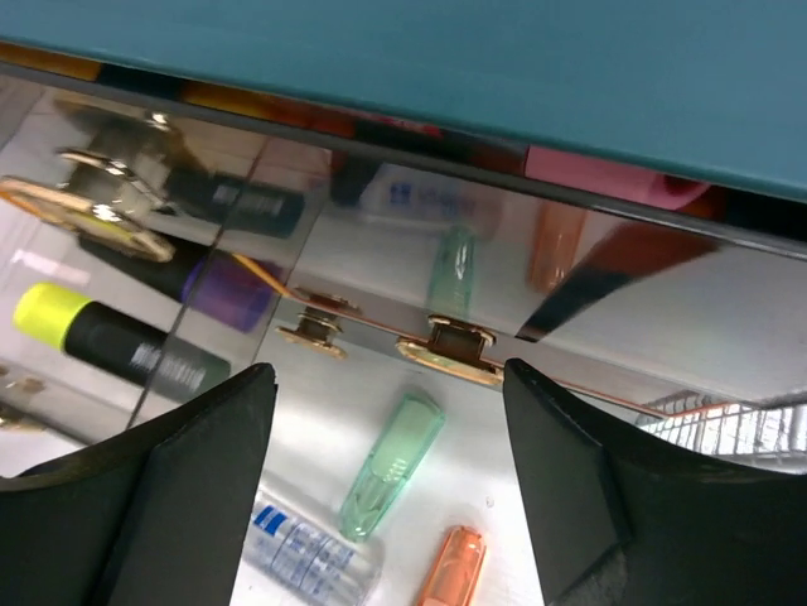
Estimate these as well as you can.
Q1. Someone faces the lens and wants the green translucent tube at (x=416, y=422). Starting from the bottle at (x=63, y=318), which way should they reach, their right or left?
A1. left

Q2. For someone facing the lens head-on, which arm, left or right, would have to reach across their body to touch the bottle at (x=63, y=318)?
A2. left

